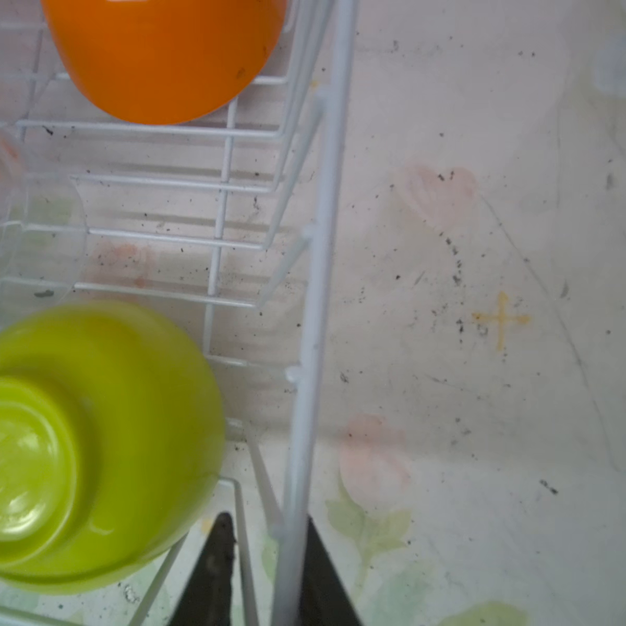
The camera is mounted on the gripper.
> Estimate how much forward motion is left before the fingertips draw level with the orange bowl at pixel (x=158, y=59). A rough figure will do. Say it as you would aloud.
one hundred fifteen millimetres
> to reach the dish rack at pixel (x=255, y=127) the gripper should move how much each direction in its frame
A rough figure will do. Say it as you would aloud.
left by zero millimetres / up by ninety-five millimetres / forward by one hundred fifty-eight millimetres
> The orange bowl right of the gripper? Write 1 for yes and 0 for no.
0
